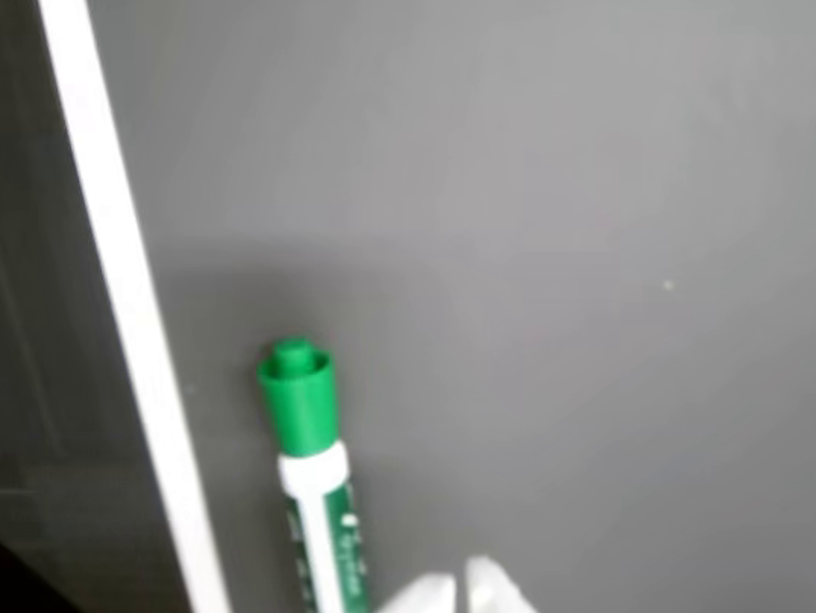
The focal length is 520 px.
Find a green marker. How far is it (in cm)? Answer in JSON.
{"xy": [296, 377], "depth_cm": 12.3}
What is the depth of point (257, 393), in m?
0.140
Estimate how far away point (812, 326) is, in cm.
12.3
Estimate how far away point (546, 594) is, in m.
0.154
